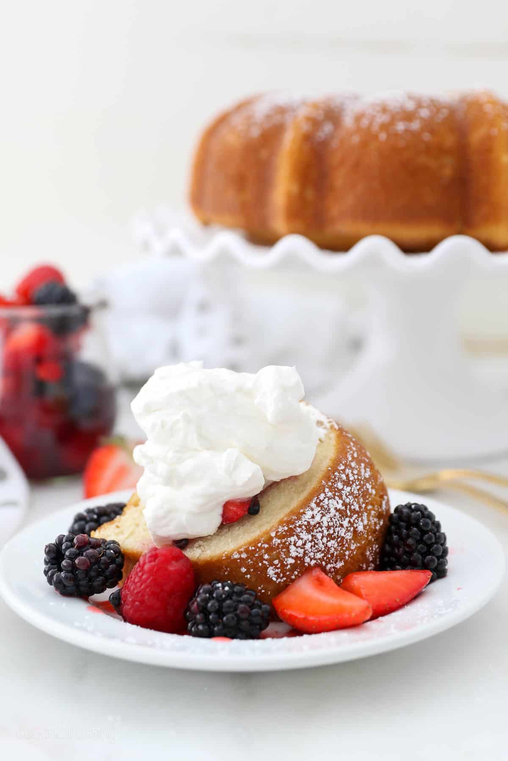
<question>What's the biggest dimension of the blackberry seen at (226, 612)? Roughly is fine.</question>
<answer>Estimated 26 millimeters.</answer>
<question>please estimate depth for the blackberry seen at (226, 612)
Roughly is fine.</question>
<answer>The blackberry seen at (226, 612) sits about 399 millimeters away.</answer>
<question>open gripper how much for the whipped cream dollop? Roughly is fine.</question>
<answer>Close to 66 millimeters.</answer>
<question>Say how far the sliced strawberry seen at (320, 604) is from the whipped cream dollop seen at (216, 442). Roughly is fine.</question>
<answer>I get 66 millimeters.</answer>
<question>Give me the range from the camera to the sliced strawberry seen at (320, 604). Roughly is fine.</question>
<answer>Depth: 403 millimeters.</answer>
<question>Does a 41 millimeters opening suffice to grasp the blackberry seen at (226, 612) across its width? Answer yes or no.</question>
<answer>yes</answer>
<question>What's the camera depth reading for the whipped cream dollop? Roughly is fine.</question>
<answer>Estimated at 433 millimeters.</answer>
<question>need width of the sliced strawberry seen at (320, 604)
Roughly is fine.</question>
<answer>My estimate is 19 millimeters.</answer>
